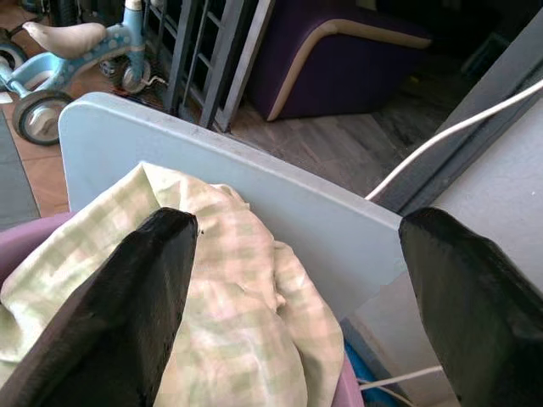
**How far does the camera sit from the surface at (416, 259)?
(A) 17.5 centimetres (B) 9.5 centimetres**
B

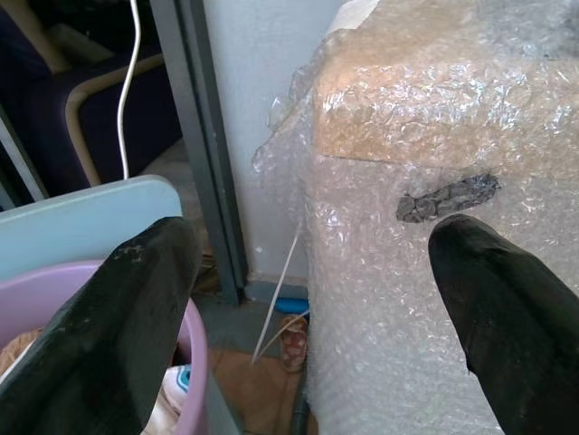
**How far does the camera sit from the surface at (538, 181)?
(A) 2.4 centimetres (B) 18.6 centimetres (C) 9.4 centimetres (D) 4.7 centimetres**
B

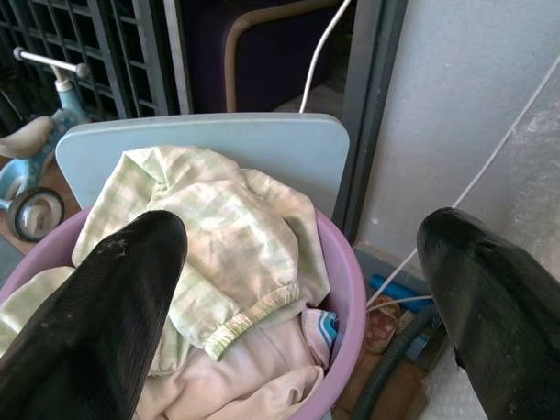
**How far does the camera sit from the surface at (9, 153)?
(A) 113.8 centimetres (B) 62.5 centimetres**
A

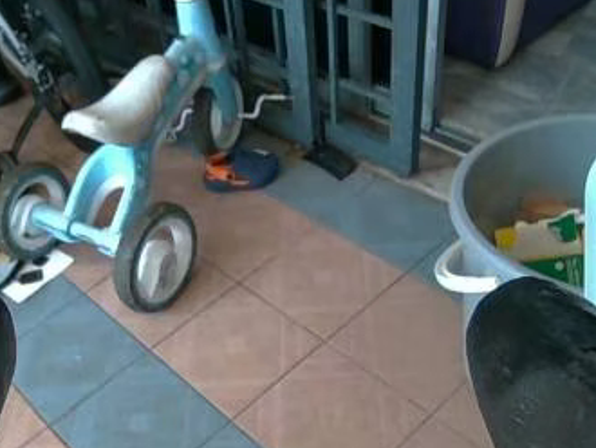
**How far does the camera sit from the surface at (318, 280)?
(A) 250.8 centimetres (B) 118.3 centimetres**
B

